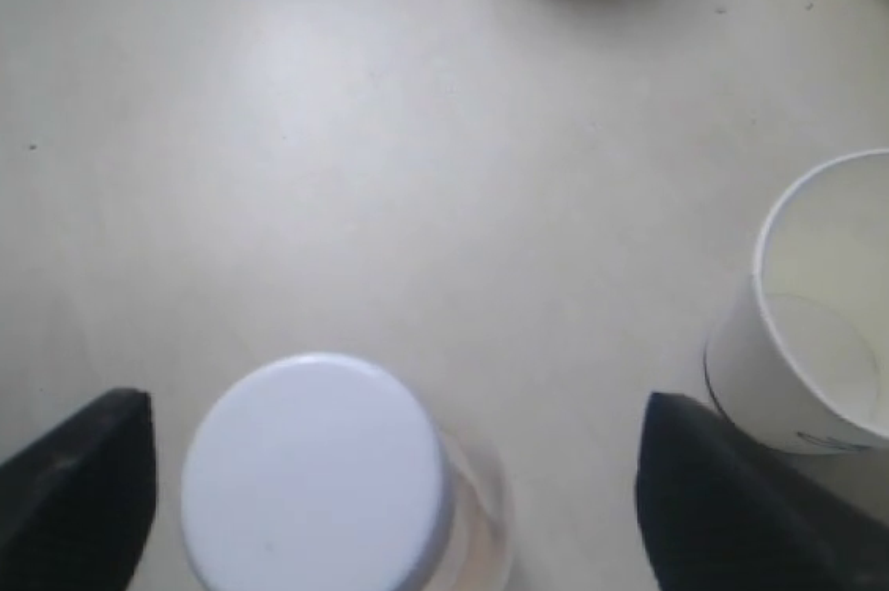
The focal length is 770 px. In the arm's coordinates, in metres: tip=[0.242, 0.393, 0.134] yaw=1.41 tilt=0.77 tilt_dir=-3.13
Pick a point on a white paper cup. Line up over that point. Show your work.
White paper cup: pixel (829, 308)
Where the gripper would land: (401, 444)
Offset right in the image ≈ 0.123 m
Offset up in the image ≈ 0.065 m
Image right, in the arm's axes = (cos(yaw), sin(yaw)) = (cos(1.41), sin(1.41)) = (0.160, 0.987)
Image up, in the arm's axes = (-sin(yaw), cos(yaw)) = (-0.987, 0.160)
Move = offset right · image right + offset up · image up = 0.123 · (0.160, 0.987) + 0.065 · (-0.987, 0.160) = (-0.044, 0.132) m
Target = tip + move = (0.242, 0.393) + (-0.044, 0.132) = (0.198, 0.525) m
Length of the move = √((-0.044)² + 0.132²) = 0.139 m
Lined up already (within 0.02 m)? 0.139 ≥ 0.02, so no
